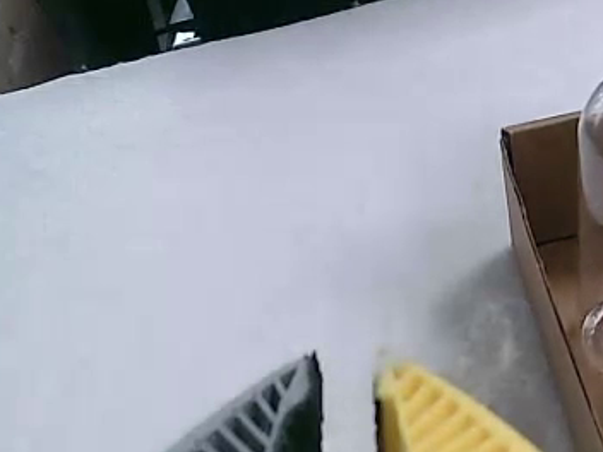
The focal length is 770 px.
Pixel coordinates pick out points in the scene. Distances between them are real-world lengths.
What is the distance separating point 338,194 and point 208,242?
73mm

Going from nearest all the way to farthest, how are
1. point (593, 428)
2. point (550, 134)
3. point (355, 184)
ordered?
point (593, 428) < point (550, 134) < point (355, 184)

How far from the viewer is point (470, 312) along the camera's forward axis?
0.330 m

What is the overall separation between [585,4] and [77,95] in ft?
1.157

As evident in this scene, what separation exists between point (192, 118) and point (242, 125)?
39 mm

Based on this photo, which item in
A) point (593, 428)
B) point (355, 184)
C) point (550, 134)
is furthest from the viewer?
point (355, 184)

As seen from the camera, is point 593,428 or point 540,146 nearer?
point 593,428

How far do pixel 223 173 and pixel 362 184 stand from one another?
0.086 m

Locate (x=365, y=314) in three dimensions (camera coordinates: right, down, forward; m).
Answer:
(0.029, 0.040, 0.345)

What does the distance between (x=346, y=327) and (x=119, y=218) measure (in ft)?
0.546

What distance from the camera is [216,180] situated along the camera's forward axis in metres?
0.448

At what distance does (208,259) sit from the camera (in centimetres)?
40.0

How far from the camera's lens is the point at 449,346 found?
12.57 inches

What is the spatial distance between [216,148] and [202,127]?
0.027 m

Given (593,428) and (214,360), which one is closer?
(593,428)

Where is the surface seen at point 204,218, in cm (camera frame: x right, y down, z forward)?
(-5.2, -0.4, 42.6)

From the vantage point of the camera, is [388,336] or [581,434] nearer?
[581,434]

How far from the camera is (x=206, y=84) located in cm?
53.2

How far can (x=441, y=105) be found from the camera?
1.480ft

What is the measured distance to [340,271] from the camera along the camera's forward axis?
0.370m

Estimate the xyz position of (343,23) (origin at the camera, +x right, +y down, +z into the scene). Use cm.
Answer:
(3.0, -14.5, 55.4)

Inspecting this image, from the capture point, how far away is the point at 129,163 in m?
0.484

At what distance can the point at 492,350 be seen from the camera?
31.2cm
